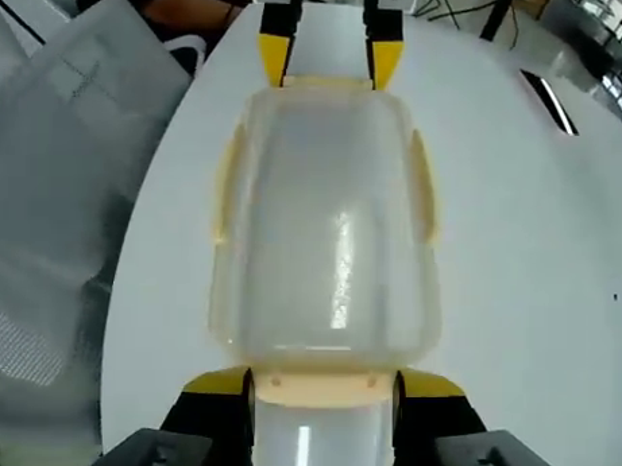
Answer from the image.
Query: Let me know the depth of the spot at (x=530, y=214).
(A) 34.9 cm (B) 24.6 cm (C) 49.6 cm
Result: (B) 24.6 cm
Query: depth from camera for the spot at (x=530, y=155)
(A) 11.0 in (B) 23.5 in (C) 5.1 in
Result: (A) 11.0 in
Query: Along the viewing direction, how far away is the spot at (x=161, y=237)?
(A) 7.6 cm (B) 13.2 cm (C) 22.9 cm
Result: (C) 22.9 cm
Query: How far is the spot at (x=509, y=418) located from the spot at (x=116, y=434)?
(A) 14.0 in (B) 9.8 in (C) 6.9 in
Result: (A) 14.0 in
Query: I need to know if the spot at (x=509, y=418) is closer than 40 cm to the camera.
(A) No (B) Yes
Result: (B) Yes
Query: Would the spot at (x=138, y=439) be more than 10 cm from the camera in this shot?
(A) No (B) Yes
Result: (A) No
